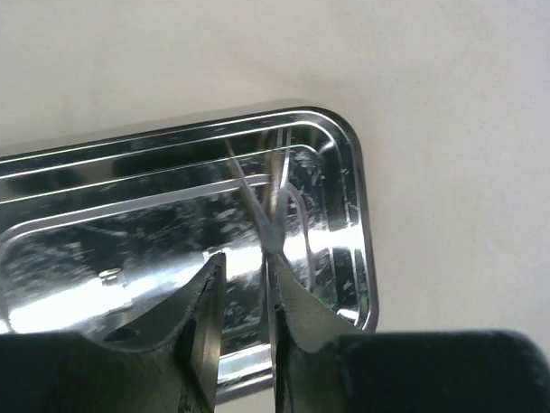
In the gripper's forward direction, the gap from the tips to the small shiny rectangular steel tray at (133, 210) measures 43 mm.
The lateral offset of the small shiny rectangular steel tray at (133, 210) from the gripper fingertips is 64 mm left.
